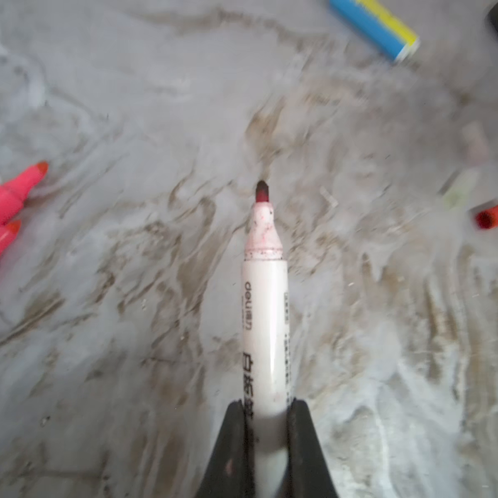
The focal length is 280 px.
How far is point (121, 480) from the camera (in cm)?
12.7
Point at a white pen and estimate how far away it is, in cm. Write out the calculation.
Position in the image: (266, 318)
Edge pixels: (242, 339), (288, 338)
Size in pixels = sqrt((288 - 242)**2 + (339 - 338)**2) = 46 px
Actual size ~ 1.4 cm
Depth = focal length * actual size / size in pixels = 280 * 1.4 / 46 = 8.5 cm
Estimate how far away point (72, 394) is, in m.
0.134
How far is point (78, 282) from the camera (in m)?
0.151
